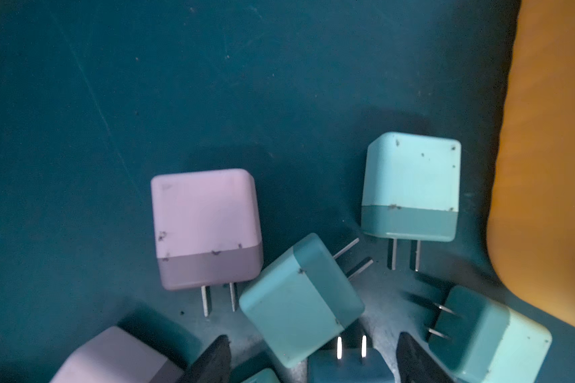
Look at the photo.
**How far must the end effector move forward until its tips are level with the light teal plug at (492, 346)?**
0.7 centimeters

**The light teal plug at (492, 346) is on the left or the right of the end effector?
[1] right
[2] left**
1

